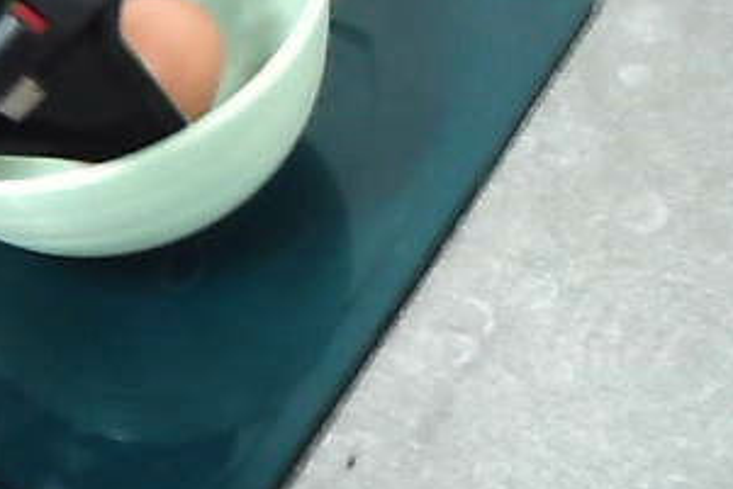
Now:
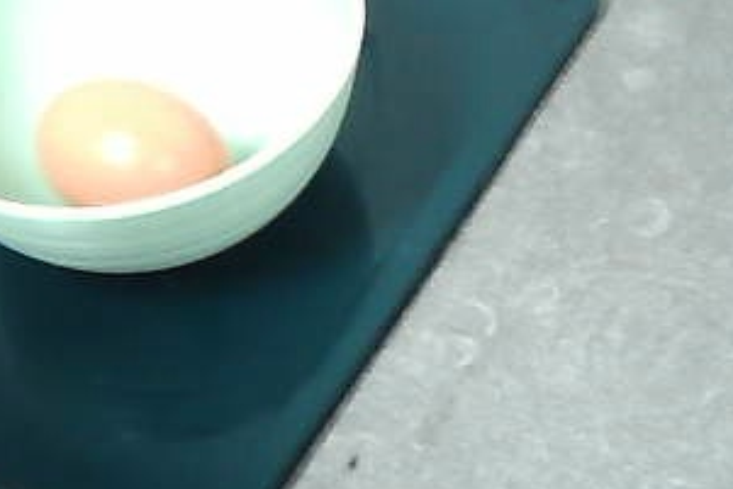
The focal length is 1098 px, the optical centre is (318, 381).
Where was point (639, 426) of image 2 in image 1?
[637, 423]
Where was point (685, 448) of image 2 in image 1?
[684, 445]
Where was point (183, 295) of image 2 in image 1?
[180, 295]
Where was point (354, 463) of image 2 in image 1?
[352, 462]
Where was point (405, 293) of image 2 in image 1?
[402, 291]
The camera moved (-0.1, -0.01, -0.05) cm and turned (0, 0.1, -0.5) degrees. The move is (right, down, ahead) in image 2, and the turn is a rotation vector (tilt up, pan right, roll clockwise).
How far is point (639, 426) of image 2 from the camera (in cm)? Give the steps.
In image 1: (637, 423)
Lens distortion: small
With the camera's turn undone = (637, 423) rotated by (0, -0.1, 0.5) degrees = (635, 426)
Shift in x = 635 - 639 = -4 px, too small to triangulate
Depth ≈ 29.3 cm
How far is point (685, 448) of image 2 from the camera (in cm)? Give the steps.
In image 1: (684, 445)
Lens distortion: small
With the camera's turn undone = (684, 445) rotated by (0, -0.1, 0.5) degrees = (681, 448)
Shift in x = 681 - 685 = -4 px, too small to triangulate
Depth ≈ 28.9 cm
